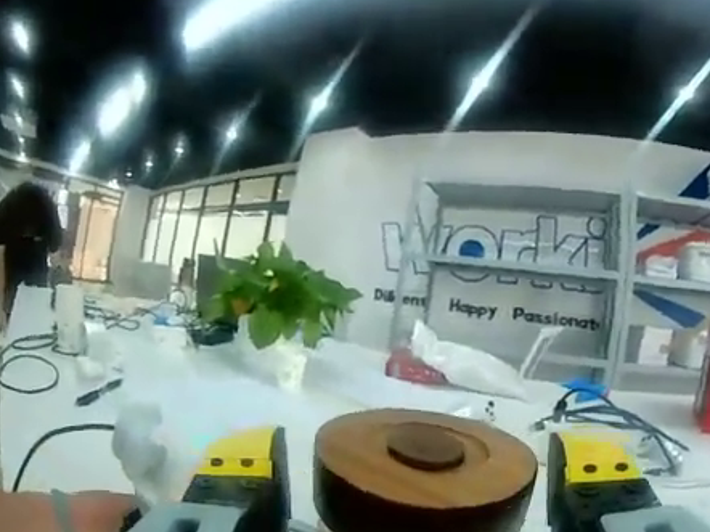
Of the potted plant at 277,296 and pixel 376,285, the one farther from the camera is pixel 376,285.
Measured from the camera, the round brown wooden lid at 421,486 is 8 cm away.
Between pixel 403,254 and pixel 323,256, the one that lies farther from the camera is pixel 323,256.
The z-distance from the camera to pixel 669,270 is 143 cm.
The distance separating the round brown wooden lid at 421,486 and the potted plant at 277,296 is roughly 70 cm.
Measured in 3D, the distance from pixel 669,270 to pixel 632,87 is 166 cm.
As far as I can tell, pixel 457,272 is 278 cm from the camera.
